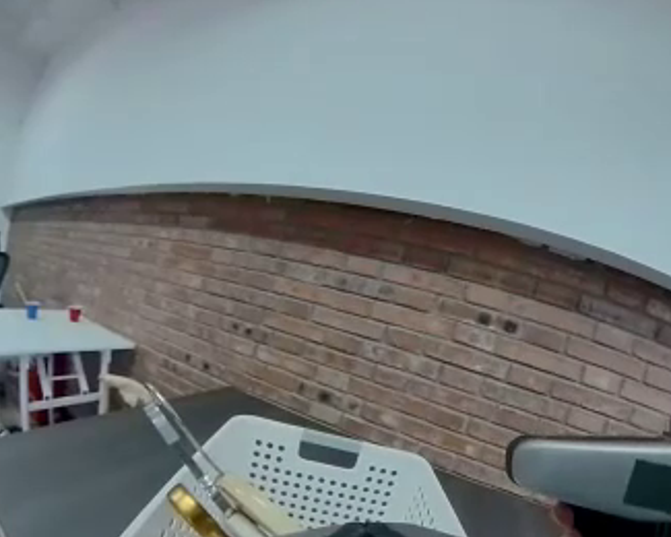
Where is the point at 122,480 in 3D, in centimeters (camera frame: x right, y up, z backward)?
(-38.1, -33.2, -39.8)

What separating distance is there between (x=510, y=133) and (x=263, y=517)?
896 millimetres

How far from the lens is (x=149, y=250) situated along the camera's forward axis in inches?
53.75

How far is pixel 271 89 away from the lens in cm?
105.4

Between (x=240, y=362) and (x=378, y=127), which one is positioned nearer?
(x=378, y=127)

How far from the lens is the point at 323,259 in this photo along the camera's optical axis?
3.281 feet

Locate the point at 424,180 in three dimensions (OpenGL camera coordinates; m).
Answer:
(0.214, 0.224, -0.783)

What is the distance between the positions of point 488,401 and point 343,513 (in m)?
0.566

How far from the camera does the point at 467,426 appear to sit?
723 millimetres

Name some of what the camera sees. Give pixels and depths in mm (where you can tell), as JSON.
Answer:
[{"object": "basket", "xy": [316, 461], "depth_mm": 342}, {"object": "white side table", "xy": [48, 333]}]

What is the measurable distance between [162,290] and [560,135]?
1470mm

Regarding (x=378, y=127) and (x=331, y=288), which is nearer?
(x=378, y=127)

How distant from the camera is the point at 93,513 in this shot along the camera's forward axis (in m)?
0.303

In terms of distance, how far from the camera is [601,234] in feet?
1.957

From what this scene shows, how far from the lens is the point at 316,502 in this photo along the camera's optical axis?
32.9cm

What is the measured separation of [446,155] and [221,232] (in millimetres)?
822

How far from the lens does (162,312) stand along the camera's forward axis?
4.131 feet

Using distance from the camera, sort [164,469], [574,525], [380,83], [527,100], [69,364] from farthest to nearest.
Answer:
[69,364], [380,83], [527,100], [164,469], [574,525]
